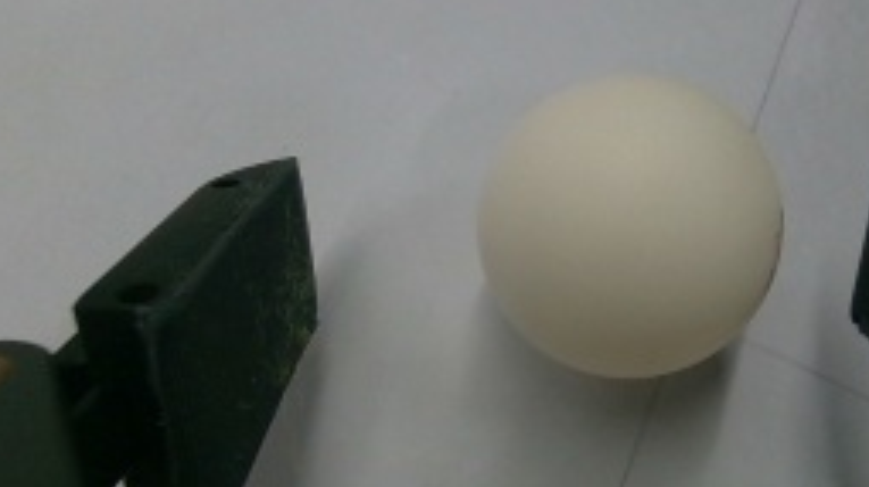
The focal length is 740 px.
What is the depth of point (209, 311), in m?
0.066
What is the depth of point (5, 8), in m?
0.121
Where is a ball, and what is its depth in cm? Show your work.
Position in the image: (628, 223)
Edge pixels: (478, 226), (782, 226)
Apparent size = 782 - 478 = 304 px
Actual size: about 3.6 cm
Depth = focal length * actual size / apparent size = 740 * 3.6 / 304 = 8.8 cm
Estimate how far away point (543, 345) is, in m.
0.093
